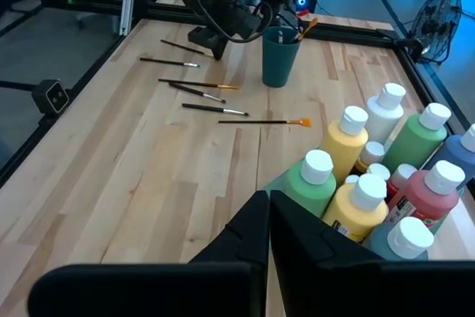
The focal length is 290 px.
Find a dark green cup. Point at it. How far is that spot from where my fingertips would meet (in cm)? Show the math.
Where the fingertips would meet: pixel (275, 204), depth ≈ 10.9 cm
Dark green cup: pixel (279, 53), depth ≈ 56.3 cm
Forward = object depth − fingertip depth = 56.3 − 10.9 = 45.4 cm
Right of the fingertips ≈ 5.1 cm
Down from the fingertips ≈ -22.0 cm
Distance = √(forward² + right² + down²) = √(45.4² + 5.1² + (-22.0)²) = 50.7 cm
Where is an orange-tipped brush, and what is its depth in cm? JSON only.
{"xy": [304, 121], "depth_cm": 55.8}
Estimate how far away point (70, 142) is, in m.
0.470
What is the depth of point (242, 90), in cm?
61.2
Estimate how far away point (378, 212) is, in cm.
26.0
